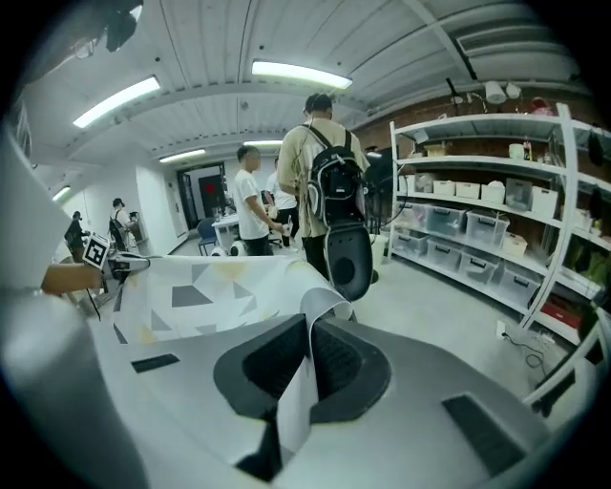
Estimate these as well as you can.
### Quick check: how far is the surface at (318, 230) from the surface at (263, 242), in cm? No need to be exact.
78

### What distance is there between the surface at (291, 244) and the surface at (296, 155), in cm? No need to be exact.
197

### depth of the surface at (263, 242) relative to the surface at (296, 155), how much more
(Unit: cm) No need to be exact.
71

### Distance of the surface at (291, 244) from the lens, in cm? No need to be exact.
263

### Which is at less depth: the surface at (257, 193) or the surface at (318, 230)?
surface at (318, 230)

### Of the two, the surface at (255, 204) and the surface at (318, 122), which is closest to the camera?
surface at (318, 122)

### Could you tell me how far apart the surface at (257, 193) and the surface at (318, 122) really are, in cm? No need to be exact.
75

